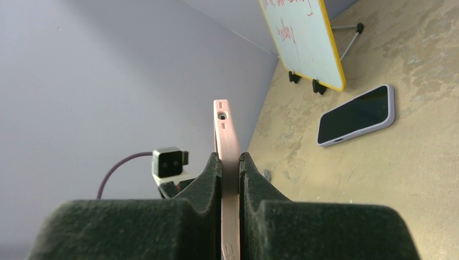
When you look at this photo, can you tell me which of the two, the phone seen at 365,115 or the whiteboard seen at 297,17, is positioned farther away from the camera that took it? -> whiteboard
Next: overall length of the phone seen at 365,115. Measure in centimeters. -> 14.8
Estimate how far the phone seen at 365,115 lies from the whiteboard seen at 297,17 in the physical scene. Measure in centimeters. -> 23.7
